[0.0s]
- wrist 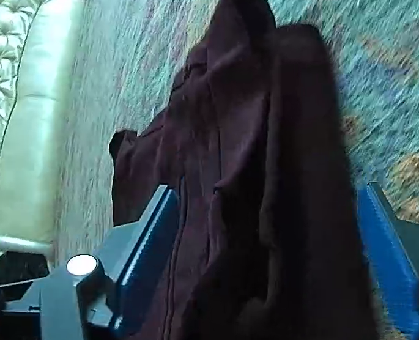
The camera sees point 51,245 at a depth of 1.484 meters.
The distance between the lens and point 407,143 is 0.132 meters.
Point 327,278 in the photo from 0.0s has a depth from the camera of 0.153 meters.
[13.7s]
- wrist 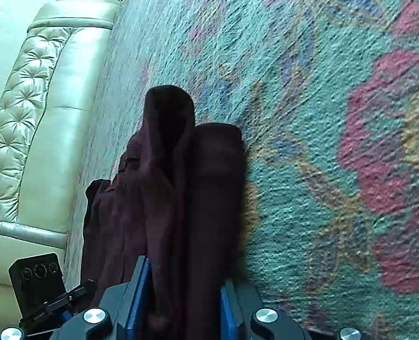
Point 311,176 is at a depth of 0.100 meters.
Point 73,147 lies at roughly 1.315 meters from the camera.
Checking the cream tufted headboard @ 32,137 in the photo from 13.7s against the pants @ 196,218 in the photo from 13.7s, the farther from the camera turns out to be the cream tufted headboard.
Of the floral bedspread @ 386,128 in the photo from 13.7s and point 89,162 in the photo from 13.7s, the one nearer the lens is the floral bedspread @ 386,128 in the photo from 13.7s.
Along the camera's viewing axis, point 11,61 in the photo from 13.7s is 1.632 meters out.
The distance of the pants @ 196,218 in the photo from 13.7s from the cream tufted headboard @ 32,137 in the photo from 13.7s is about 1.526 meters.
